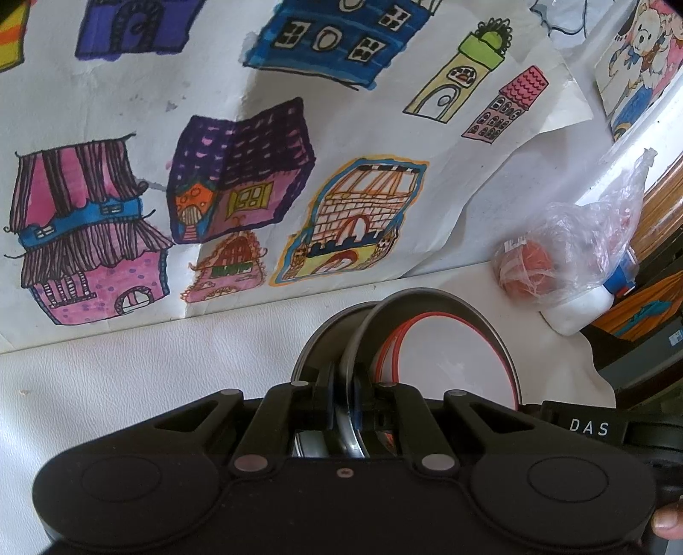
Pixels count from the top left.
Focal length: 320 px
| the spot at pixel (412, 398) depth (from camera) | 3.7 in. |
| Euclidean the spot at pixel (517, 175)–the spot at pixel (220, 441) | 10.9 in. |
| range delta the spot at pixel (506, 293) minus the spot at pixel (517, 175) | 5.3 in. |
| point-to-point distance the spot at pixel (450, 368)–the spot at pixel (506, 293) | 9.8 in. |
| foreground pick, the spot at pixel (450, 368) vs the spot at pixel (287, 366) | The spot at pixel (450, 368). |
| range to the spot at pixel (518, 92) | 5.3 in. |
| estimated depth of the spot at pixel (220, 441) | 2.7 in. |
